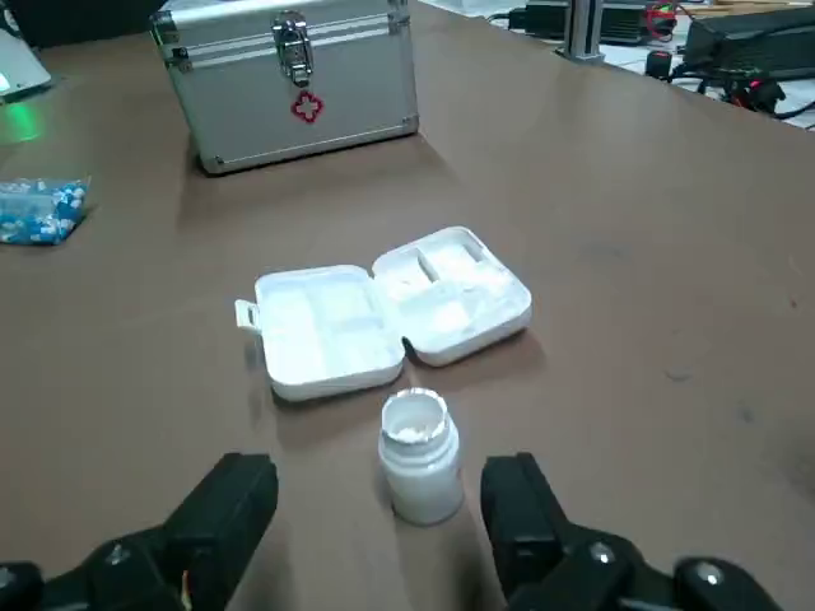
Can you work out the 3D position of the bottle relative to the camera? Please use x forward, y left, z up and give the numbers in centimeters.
(19.6, -0.4, -4.9)
